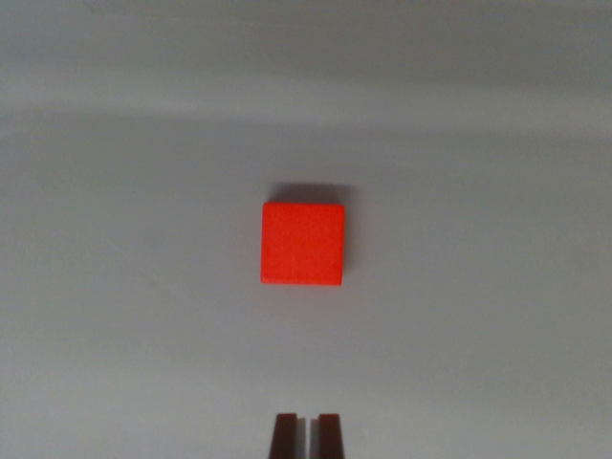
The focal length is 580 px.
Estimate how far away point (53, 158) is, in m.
0.333
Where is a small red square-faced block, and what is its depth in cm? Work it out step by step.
Pixel: (302, 234)
Endpoints: (262, 242), (343, 244)
Apparent span = √((343 - 262)² + (244 - 242)²) = 81 px
True span ≈ 4.4 cm
Distance = focal length × true span / apparent span = 580 × 4.4 / 81 = 31.5 cm
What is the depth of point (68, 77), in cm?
33.0
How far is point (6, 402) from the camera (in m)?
0.341
